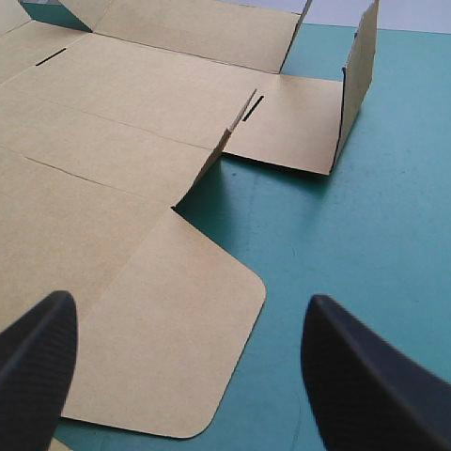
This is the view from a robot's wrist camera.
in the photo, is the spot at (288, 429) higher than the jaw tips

No

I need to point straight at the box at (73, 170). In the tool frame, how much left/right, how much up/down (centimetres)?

Left by 10.3 centimetres, down by 4.8 centimetres

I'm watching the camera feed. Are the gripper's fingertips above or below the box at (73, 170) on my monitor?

Below

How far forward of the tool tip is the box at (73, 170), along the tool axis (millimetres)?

302 millimetres

